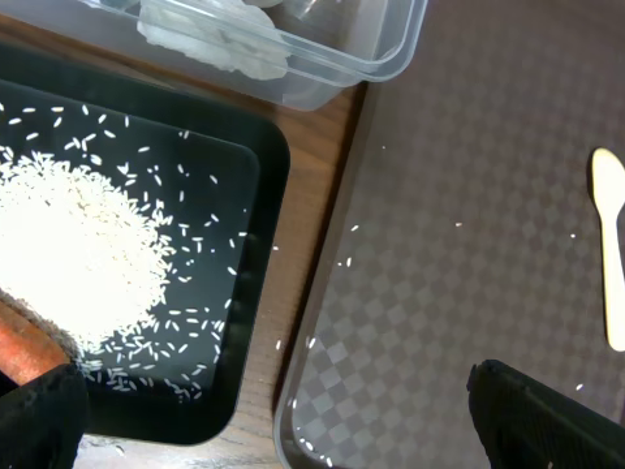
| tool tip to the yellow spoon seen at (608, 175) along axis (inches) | 10 |
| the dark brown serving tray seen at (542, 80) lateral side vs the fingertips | right |
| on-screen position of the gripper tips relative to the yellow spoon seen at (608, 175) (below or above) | below |
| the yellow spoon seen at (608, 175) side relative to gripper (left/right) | right |
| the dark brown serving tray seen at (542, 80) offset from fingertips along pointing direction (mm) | 275 |
